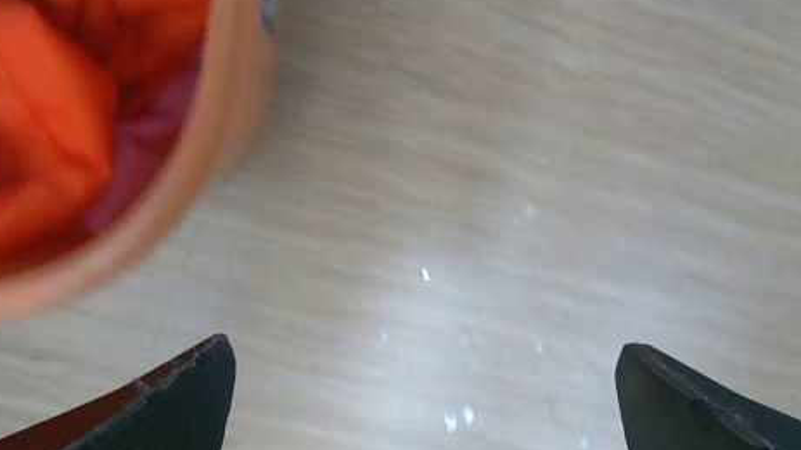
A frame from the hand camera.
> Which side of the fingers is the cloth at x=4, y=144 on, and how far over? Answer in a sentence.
The arm's lateral step to align the jaws with the cloth at x=4, y=144 is 5.0 in to the left.
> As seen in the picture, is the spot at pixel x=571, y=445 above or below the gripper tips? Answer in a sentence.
In the picture, the spot at pixel x=571, y=445 is below the gripper tips.
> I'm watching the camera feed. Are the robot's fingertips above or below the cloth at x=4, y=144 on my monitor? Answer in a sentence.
The robot's fingertips appear below the cloth at x=4, y=144 in the picture.
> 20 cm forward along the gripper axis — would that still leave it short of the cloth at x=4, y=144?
nope
